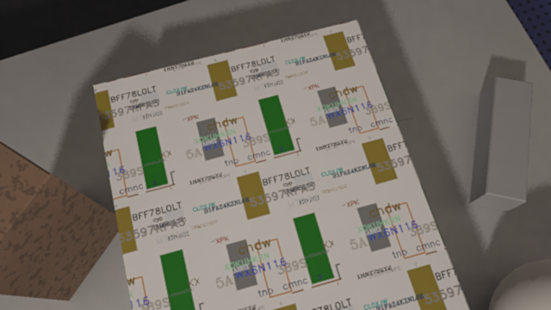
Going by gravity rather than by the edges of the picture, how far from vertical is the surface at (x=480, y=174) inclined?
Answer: 0 deg
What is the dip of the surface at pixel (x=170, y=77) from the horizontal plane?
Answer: 0 deg
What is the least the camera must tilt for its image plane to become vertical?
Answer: 71 deg
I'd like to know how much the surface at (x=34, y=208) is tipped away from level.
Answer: 90 deg
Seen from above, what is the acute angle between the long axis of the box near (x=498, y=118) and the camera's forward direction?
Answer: 15 deg
